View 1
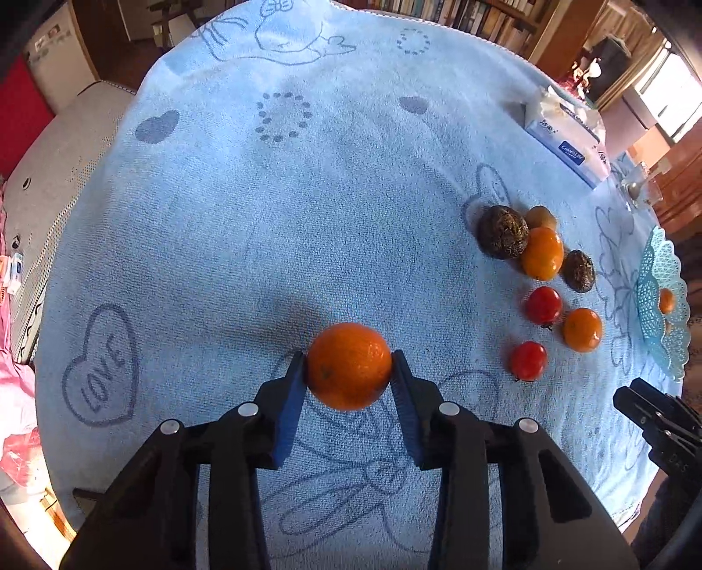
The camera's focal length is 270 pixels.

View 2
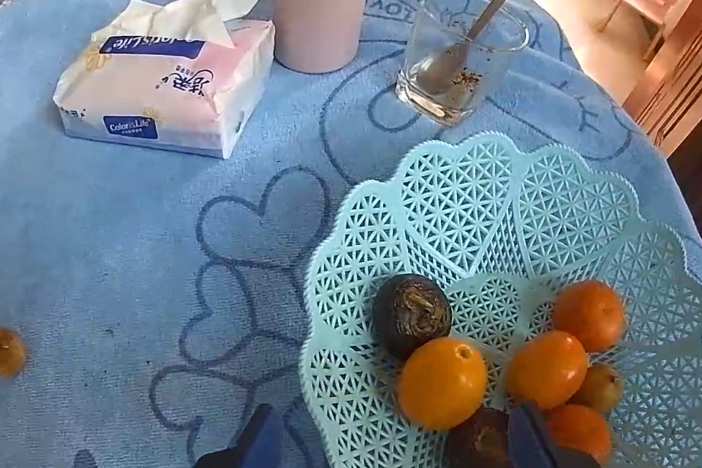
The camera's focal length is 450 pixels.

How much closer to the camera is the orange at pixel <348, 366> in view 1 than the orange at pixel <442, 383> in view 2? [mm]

80 millimetres

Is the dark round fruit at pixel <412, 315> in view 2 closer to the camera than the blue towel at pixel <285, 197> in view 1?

no

